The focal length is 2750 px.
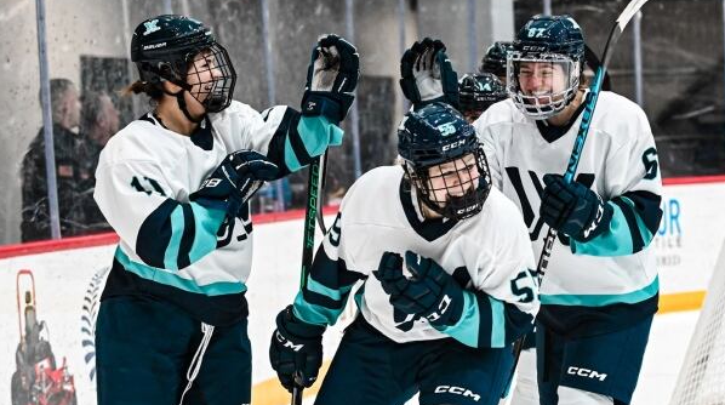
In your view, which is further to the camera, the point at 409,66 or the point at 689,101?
the point at 689,101

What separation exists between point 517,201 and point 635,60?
447 inches

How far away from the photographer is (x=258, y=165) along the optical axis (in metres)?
5.01

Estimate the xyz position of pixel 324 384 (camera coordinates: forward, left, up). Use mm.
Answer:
(4961, 69, -329)

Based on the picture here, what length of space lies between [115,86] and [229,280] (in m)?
4.94

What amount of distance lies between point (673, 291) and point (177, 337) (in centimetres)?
949

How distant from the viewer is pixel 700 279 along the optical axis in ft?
48.0

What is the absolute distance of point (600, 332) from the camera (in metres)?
5.73

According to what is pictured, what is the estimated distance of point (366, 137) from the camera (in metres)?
14.0

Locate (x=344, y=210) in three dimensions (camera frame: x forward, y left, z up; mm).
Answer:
(4950, 32, -14)

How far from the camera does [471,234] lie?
4.81 meters

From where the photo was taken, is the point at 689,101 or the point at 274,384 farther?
the point at 689,101

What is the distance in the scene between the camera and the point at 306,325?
16.7ft

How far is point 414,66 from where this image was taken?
21.4 ft

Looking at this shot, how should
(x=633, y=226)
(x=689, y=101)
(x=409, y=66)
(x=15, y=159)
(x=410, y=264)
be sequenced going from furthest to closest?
(x=689, y=101)
(x=15, y=159)
(x=409, y=66)
(x=633, y=226)
(x=410, y=264)

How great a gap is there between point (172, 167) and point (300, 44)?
327 inches

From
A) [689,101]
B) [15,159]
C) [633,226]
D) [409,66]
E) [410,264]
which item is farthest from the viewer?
[689,101]

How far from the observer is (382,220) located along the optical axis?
192 inches

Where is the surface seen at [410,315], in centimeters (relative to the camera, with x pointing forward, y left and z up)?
(466, -8, -19)

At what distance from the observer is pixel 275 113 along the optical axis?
557 cm

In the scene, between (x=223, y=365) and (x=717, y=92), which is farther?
(x=717, y=92)

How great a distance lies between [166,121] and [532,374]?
68.2 inches

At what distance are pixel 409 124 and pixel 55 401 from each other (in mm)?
3021
